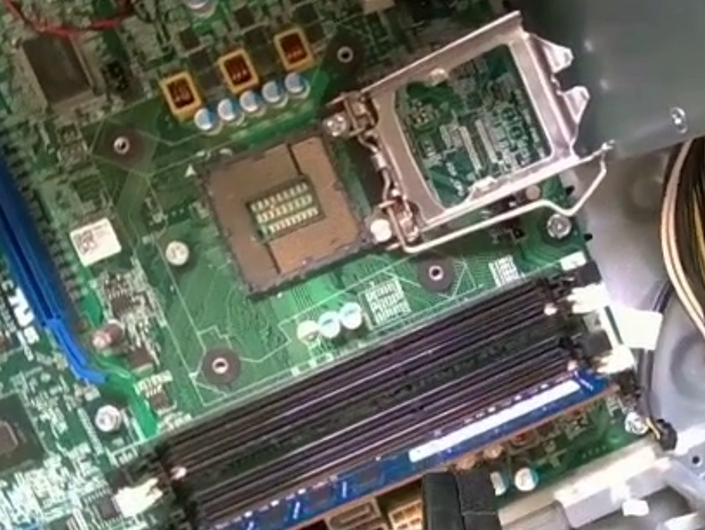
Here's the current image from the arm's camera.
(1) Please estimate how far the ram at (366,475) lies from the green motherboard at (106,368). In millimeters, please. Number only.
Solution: 89
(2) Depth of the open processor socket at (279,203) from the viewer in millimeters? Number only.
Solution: 219
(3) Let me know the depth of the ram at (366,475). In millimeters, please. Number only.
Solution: 205
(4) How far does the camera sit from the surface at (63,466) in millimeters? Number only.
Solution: 220
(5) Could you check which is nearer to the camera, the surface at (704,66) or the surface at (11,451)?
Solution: surface at (704,66)
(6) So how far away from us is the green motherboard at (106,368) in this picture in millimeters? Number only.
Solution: 220
